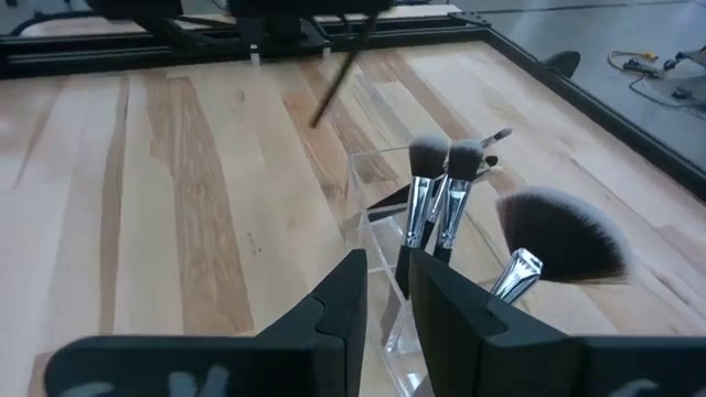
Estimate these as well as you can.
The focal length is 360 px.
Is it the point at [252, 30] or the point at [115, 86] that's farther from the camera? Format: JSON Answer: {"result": "point at [252, 30]"}
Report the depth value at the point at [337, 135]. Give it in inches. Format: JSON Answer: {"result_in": 16.1}
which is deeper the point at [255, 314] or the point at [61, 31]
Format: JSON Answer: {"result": "point at [61, 31]"}
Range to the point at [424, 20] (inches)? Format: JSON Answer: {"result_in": 24.9}
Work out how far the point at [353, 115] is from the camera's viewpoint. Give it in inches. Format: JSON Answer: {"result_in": 17.3}
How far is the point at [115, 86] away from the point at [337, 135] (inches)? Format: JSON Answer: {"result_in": 11.0}
